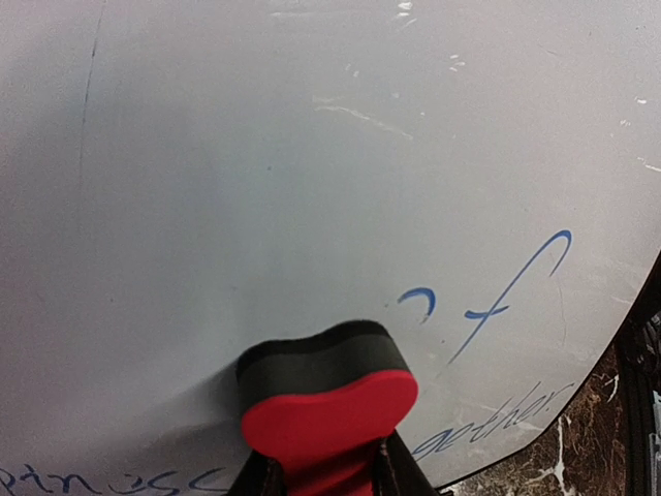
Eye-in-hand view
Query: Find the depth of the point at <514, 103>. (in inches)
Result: Roughly 2.6 inches.
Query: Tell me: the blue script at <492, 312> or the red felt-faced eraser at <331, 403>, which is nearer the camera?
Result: The red felt-faced eraser.
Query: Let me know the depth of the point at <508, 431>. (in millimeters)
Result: Roughly 172 millimeters.
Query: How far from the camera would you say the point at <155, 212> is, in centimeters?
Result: Roughly 5.6 centimeters.
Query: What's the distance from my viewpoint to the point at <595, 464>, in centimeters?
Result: Roughly 23.0 centimeters.
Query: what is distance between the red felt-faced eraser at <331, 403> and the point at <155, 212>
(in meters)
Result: Roughly 0.049 meters.
